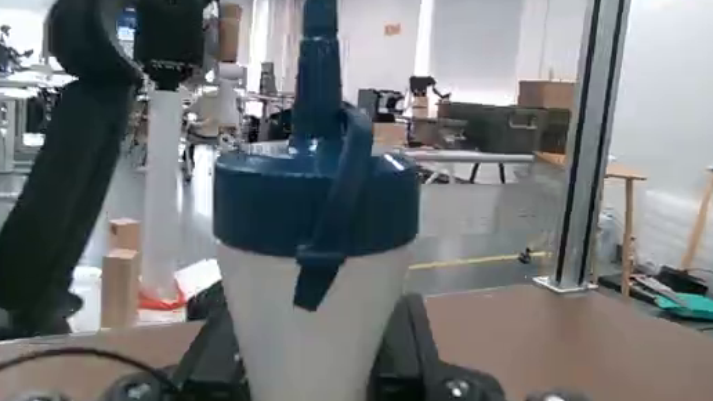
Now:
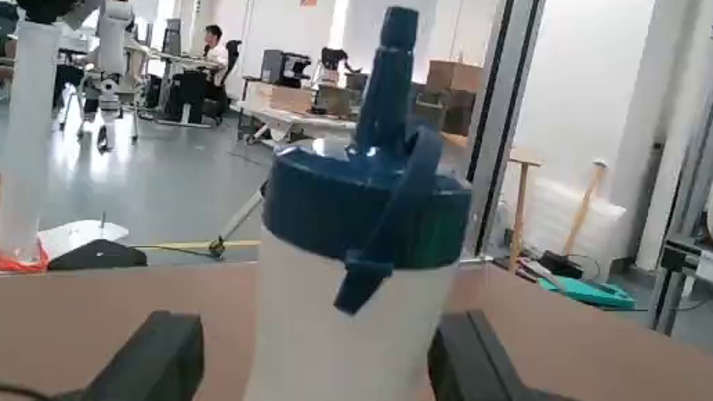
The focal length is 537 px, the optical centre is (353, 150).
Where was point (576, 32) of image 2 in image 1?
[674, 35]
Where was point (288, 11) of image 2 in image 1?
[373, 42]
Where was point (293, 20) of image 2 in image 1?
[379, 50]
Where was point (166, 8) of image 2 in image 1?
[259, 52]
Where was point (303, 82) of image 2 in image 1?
[396, 116]
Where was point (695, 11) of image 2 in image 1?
out of view
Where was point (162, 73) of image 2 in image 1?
[260, 114]
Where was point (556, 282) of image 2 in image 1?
[678, 300]
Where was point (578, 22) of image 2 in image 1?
[674, 25]
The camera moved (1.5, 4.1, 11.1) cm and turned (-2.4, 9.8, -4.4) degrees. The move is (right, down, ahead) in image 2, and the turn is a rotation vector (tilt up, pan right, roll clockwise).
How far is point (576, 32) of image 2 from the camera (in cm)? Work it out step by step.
In image 1: (674, 35)
Lens distortion: small
Without the rotation = (674, 35) rotated by (2.4, -9.8, 4.4) degrees = (570, 42)
Disparity in y = 42 − 32 = 10 px
Pixels from centre = 42 − 150 = -108 px
Depth = (focal length × move down − pixels from centre × move ahead) / disparity = (537 × 4.1 − (-108) × 11.1) / 10 = (2201.7 − (-1198.8)) / 10 = 3400.5 / 10 = 340.1 cm
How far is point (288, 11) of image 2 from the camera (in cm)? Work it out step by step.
In image 1: (373, 42)
Lens distortion: small
Without the rotation = (373, 42) rotated by (2.4, -9.8, 4.4) degrees = (290, 16)
Disparity in y = 16 − 11 = 5 px, too small to triangulate
Depth by eye ≈ 630.9 cm
